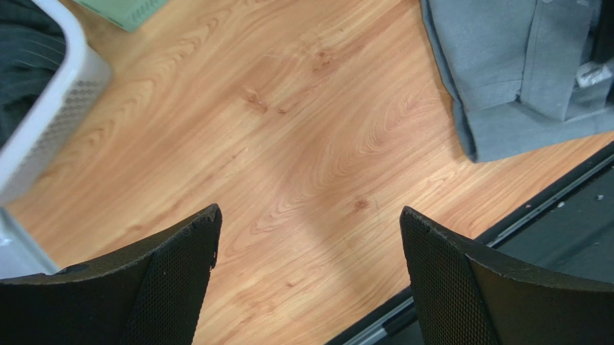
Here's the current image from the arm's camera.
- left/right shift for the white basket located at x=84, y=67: Left 0.19 m.
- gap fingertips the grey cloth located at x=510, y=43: 0.33 m.
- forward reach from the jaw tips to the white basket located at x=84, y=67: 0.15 m.
